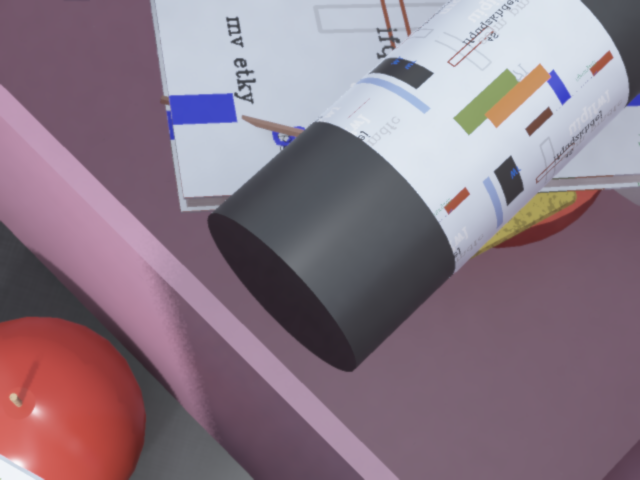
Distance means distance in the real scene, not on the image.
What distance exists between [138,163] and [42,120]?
0.149ft

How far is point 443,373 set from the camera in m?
0.564

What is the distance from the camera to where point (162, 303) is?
384 millimetres

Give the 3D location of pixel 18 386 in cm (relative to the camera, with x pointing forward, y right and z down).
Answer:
(48.9, -10.4, 5.1)

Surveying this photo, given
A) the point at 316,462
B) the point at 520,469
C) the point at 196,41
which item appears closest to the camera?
the point at 316,462

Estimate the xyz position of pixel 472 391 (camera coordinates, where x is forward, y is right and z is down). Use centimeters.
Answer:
(56.2, 6.1, 6.0)

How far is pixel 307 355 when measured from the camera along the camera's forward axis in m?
0.566

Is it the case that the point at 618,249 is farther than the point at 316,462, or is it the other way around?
the point at 618,249

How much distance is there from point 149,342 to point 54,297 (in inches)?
4.16

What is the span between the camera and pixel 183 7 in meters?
0.472

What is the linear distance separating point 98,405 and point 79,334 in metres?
0.030

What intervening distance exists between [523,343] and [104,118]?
0.198 meters

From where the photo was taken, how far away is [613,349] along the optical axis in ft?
1.863

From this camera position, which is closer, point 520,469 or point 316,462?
point 316,462

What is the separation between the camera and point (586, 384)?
1.847 ft

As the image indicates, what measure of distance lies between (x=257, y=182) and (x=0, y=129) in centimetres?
7.1

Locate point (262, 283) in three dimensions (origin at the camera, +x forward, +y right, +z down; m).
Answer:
(0.407, -0.017, 0.013)

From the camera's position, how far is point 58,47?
1.992 feet

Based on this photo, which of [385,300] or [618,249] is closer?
[385,300]

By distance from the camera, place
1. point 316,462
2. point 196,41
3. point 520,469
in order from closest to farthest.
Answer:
point 316,462 → point 196,41 → point 520,469

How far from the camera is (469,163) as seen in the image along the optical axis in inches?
15.22

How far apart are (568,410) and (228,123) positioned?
197 millimetres

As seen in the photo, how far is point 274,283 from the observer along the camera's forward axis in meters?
0.396
